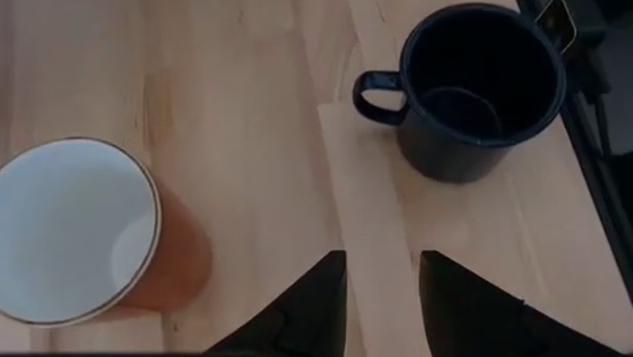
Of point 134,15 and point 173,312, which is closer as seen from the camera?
point 173,312

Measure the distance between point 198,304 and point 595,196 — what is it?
31.1 cm

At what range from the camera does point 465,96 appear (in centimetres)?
34.7

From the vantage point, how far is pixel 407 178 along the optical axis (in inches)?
12.99

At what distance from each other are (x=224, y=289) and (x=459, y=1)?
12.59 inches

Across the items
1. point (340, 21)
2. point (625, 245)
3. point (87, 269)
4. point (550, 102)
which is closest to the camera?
point (87, 269)

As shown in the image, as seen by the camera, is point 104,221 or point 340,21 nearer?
point 104,221

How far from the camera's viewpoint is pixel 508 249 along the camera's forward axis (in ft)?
1.002

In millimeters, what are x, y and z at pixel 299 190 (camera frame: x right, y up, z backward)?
(-12, -10, -332)

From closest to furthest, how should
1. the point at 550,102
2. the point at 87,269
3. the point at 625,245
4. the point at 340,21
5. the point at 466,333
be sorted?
the point at 466,333, the point at 87,269, the point at 550,102, the point at 625,245, the point at 340,21

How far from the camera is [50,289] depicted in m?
0.202

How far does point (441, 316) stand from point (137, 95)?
34.9 centimetres

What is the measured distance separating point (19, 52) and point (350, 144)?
0.985 feet

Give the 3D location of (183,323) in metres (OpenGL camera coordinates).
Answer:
(-0.093, -0.103, -0.304)

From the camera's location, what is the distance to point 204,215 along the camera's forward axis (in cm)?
33.1

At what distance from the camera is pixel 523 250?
11.98 inches

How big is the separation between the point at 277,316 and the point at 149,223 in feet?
0.514

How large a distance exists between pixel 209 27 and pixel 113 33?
0.084 meters

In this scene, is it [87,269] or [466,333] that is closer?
[466,333]

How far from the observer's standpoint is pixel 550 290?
29.3 centimetres

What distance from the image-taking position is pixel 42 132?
0.364 meters

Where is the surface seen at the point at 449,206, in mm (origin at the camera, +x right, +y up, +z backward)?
(102, -21, -320)

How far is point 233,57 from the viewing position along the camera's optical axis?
378 millimetres
